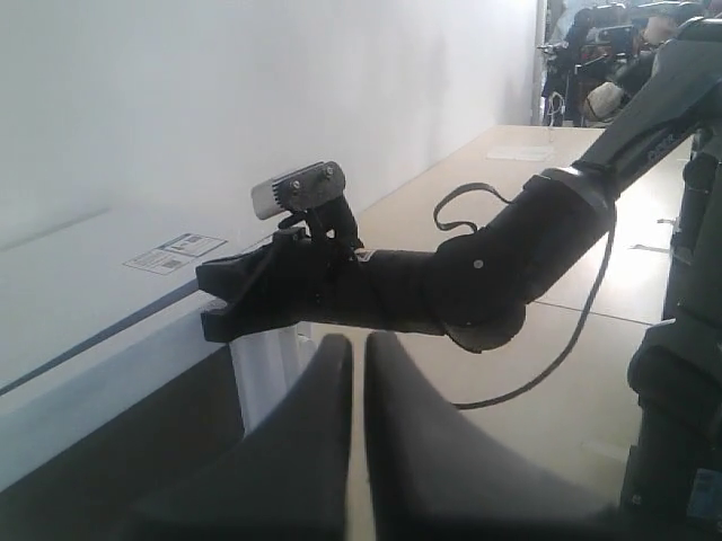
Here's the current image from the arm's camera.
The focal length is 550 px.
**Question:** What is the true 3D distance from the spot at (389, 302) to the spot at (129, 214)?
1) 10 cm
2) 5 cm
3) 22 cm
4) 47 cm
**Answer:** 4

**Question:** I want to know how far the spot at (308, 117) is from the camera.
1) 112 cm
2) 63 cm
3) 35 cm
**Answer:** 1

**Question:** Of the two, the spot at (129, 214) and the spot at (375, 209), which is closest to the camera?
1) the spot at (129, 214)
2) the spot at (375, 209)
**Answer:** 1

**Question:** Checking: how far is the spot at (389, 302) from my camera right now?
1) 44 cm
2) 80 cm
**Answer:** 1

**Question:** Which is the far one, the spot at (609, 389) or the spot at (560, 196)?
1) the spot at (560, 196)
2) the spot at (609, 389)
**Answer:** 2

**Question:** How far does the spot at (296, 43) lie from the point of view of this shot?
1) 51 cm
2) 214 cm
3) 105 cm
4) 436 cm
**Answer:** 3

